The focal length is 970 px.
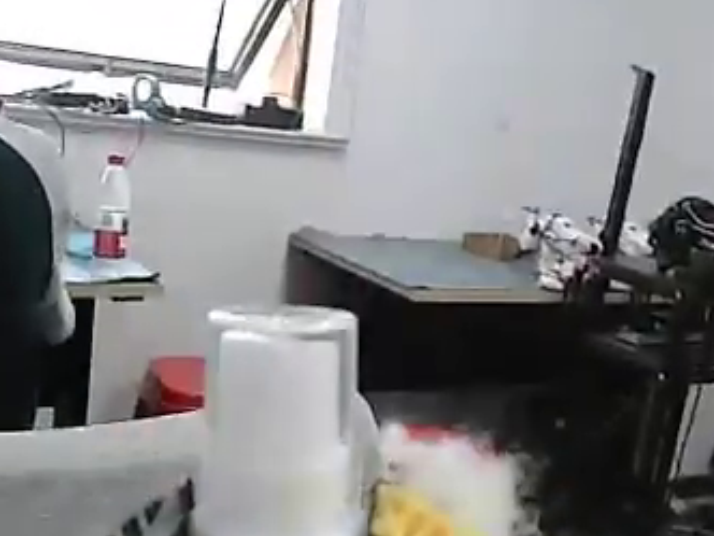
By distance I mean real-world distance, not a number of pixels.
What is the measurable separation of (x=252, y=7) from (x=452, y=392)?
0.990m

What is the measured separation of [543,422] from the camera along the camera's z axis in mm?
2236

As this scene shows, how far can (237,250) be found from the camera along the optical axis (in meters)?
2.211

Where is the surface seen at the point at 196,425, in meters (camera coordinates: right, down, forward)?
(-0.086, 0.085, 0.517)

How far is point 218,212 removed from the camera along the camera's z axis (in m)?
2.173

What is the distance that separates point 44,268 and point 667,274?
4.351ft

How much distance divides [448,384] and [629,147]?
2.204 ft

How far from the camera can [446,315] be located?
224.8 cm

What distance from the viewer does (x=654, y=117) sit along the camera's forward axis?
2670mm

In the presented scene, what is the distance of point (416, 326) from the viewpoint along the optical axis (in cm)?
222.4

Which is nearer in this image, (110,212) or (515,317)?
(110,212)

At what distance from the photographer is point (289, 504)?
110 millimetres

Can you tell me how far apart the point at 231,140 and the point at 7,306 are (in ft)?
4.642

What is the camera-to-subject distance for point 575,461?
7.057ft

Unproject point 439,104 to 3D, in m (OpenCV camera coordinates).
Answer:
(0.198, -0.393, 2.375)

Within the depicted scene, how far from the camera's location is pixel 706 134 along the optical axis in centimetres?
276.1

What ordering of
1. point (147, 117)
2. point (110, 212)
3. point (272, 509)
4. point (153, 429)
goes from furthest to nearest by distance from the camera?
point (147, 117) → point (110, 212) → point (153, 429) → point (272, 509)

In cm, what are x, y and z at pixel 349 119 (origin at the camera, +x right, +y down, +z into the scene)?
(-1.8, -34.4, 226.9)

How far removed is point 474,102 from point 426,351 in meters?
0.634

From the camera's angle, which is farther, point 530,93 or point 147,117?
point 530,93

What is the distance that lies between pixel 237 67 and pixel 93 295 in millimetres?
822

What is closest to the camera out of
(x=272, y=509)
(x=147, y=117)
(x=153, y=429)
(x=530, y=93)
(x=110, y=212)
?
(x=272, y=509)

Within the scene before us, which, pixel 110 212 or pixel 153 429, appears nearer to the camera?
pixel 153 429
